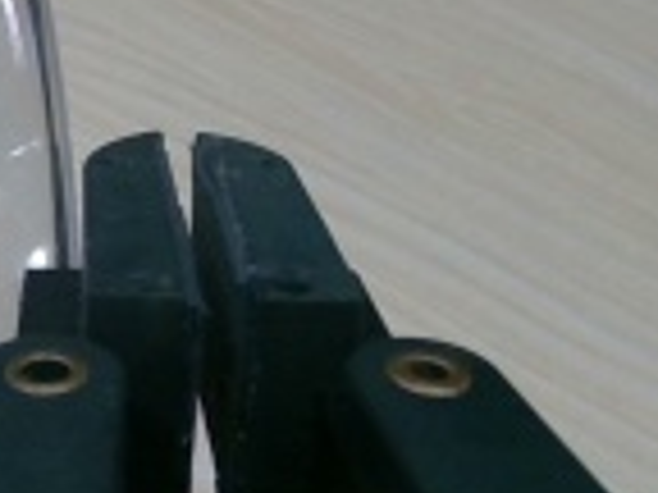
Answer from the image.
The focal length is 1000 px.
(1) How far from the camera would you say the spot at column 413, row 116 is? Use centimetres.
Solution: 37.1
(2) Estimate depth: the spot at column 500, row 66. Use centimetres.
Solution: 40.2
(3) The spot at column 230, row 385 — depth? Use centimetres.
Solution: 8.1
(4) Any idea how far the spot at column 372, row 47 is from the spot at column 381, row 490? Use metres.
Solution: 0.342
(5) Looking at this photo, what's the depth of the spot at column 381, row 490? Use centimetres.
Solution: 6.7
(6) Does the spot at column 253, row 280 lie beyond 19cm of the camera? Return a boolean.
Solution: False
